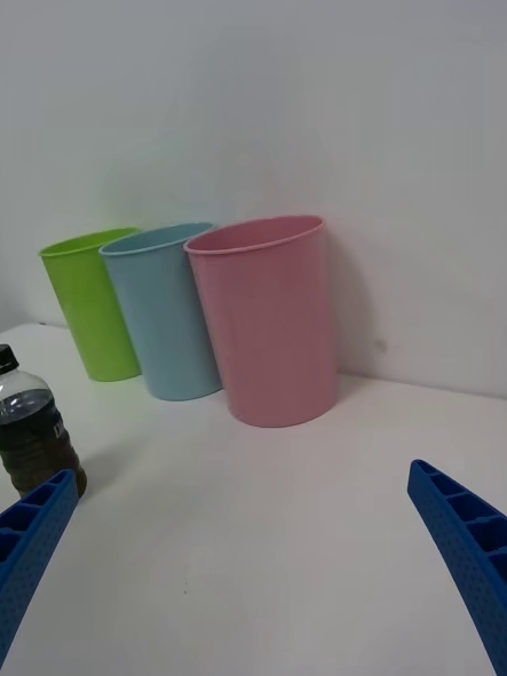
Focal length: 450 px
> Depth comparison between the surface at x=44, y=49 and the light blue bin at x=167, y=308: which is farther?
surface at x=44, y=49
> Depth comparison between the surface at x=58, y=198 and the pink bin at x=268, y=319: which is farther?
surface at x=58, y=198
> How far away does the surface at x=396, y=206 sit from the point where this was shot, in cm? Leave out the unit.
50.5
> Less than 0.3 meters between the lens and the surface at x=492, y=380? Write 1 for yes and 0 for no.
0
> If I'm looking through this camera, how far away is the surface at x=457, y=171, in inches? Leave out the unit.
18.0
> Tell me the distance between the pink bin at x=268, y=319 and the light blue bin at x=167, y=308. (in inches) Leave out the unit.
6.3
